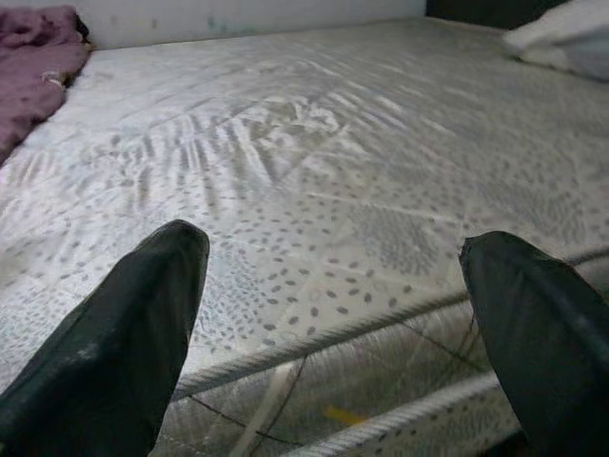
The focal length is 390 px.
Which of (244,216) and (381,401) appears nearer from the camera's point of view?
(381,401)

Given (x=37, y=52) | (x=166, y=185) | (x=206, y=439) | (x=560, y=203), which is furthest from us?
(x=37, y=52)

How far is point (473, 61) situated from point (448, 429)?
0.87 meters

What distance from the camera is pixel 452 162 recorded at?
456 millimetres

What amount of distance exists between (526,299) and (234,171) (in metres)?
0.41

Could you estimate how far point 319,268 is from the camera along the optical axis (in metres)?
0.31

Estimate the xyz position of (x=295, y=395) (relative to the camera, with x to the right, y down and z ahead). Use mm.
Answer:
(-8, 107, 241)

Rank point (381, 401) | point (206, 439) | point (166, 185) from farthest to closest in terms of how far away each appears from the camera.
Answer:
point (166, 185) → point (381, 401) → point (206, 439)

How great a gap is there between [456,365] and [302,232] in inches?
6.41

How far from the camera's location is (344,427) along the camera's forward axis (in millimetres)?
257

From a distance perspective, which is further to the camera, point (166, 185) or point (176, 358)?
point (166, 185)

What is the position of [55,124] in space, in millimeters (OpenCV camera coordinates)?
(-425, -168, 646)

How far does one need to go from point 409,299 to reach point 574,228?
0.18 meters

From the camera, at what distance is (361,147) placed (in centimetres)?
50.3

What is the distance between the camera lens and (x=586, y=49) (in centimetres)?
75.1

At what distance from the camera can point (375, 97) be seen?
2.250 feet

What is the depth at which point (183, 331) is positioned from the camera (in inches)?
3.32

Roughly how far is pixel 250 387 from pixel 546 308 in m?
0.20

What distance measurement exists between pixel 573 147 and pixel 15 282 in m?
0.61

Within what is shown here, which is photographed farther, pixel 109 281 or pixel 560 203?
pixel 560 203

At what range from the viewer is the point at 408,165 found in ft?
1.49

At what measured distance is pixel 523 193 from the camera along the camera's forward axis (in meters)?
0.39

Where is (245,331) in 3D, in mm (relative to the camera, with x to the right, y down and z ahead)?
(-42, 72, 259)
